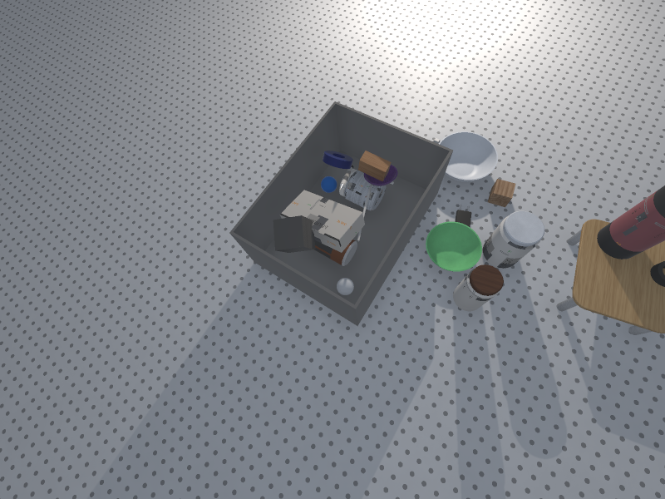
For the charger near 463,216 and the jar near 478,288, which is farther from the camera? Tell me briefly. Farther: the charger
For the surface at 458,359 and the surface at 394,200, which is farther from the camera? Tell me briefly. Farther: the surface at 394,200
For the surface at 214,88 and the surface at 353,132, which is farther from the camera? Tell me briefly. Farther: the surface at 214,88
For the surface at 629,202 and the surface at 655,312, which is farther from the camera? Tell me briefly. Farther: the surface at 629,202
